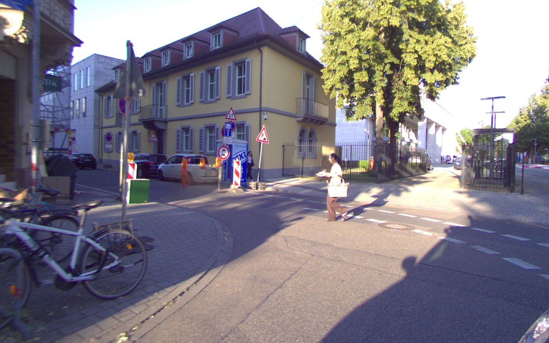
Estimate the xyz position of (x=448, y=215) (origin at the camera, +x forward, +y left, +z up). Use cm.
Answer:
(895, -478, -116)

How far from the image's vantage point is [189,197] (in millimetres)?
11891

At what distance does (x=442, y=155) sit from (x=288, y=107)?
60.8 m

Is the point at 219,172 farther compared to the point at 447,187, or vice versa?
the point at 447,187

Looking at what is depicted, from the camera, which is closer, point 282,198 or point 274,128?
point 282,198

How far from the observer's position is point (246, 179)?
16322mm

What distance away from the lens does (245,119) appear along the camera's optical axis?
66.5 feet

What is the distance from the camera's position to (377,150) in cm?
2055

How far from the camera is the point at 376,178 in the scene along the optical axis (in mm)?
18848

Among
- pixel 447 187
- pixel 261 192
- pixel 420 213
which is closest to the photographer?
pixel 420 213

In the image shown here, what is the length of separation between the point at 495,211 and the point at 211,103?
58.3 ft

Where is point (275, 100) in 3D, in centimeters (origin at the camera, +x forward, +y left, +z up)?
(1985, -5, 416)

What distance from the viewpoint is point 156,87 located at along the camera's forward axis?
92.4ft

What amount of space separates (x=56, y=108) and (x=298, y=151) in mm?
14032

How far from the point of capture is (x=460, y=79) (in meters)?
23.6

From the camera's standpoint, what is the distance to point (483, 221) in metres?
8.07

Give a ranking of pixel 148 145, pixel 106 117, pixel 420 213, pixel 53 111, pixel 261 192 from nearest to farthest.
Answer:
pixel 420 213 → pixel 261 192 → pixel 53 111 → pixel 148 145 → pixel 106 117

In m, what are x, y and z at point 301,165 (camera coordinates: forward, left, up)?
(23.05, -1.94, 0.40)

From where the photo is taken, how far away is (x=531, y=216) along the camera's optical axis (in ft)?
29.8

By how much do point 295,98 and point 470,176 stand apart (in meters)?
11.3

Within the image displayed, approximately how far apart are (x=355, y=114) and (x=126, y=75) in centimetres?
1793

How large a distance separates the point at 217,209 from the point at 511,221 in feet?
25.5

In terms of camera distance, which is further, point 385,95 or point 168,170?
point 385,95
